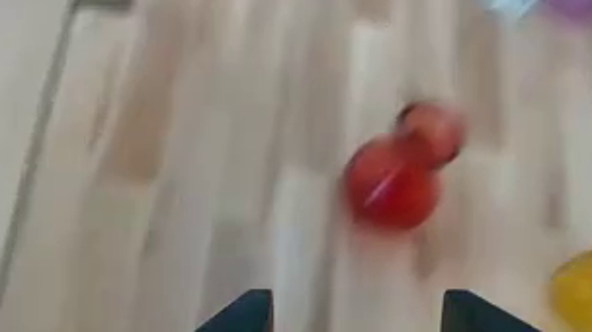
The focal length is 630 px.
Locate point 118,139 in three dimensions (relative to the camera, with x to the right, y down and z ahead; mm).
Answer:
(-127, -18, 459)

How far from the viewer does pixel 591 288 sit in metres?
0.41

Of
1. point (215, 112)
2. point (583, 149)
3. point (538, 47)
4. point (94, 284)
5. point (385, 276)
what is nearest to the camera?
point (94, 284)

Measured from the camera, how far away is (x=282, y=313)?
420 millimetres

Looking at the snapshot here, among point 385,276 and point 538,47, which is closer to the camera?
point 385,276

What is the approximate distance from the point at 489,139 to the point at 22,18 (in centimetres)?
35.2

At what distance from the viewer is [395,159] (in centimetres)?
40.2

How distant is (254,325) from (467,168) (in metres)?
0.43

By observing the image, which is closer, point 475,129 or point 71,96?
point 71,96

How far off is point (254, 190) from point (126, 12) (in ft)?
0.59

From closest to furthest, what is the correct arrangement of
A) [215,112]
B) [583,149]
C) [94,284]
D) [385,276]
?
[94,284]
[385,276]
[215,112]
[583,149]

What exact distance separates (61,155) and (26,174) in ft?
0.54

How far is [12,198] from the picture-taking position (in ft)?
0.91

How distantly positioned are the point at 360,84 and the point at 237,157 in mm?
120

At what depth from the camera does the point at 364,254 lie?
448 millimetres

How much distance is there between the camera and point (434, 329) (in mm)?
432

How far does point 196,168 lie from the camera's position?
1.502 ft

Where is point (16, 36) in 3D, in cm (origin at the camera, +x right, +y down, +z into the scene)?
(-13.5, -6.2, 31.3)

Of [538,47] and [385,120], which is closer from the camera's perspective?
[385,120]

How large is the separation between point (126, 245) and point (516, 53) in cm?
36.5

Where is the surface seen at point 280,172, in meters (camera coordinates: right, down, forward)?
(-0.011, 0.006, 0.467)

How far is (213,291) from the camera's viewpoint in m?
0.42

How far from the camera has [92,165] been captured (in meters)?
0.45
